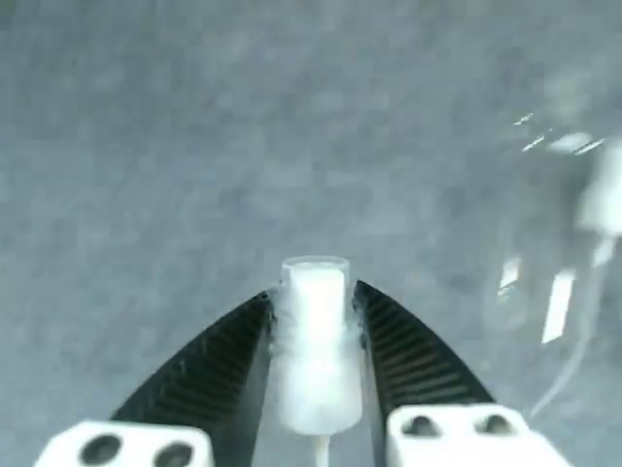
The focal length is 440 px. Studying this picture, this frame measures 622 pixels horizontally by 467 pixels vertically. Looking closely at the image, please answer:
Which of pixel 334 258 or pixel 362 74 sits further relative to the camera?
pixel 334 258

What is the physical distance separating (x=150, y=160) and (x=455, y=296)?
16.9 centimetres

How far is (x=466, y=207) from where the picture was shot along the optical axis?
0.21 metres

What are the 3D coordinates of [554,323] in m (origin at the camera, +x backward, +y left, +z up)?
(-0.218, -0.121, -0.044)

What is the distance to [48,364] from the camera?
264 mm

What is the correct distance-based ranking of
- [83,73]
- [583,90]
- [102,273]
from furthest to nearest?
[102,273], [83,73], [583,90]

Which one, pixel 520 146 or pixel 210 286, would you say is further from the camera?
pixel 210 286

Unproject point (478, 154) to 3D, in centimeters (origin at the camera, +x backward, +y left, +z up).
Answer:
(-20.2, -7.7, 3.6)

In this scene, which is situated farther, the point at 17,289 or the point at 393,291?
the point at 17,289

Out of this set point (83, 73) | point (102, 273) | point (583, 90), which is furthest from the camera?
point (102, 273)

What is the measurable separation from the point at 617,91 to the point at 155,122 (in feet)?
0.69

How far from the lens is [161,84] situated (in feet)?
0.70

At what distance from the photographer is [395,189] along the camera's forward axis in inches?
8.31

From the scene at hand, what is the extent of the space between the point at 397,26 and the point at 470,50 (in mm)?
34

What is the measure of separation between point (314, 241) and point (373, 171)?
1.81 inches

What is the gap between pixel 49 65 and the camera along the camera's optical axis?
8.55 inches

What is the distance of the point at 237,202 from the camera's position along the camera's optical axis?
8.78 inches

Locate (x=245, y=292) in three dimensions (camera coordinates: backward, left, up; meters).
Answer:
(-0.236, 0.035, -0.032)

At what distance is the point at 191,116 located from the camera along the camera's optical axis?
0.703ft

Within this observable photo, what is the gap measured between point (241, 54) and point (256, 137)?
0.124ft

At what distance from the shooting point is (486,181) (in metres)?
0.20

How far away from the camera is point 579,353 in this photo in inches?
8.68

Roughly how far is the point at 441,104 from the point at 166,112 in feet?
0.43
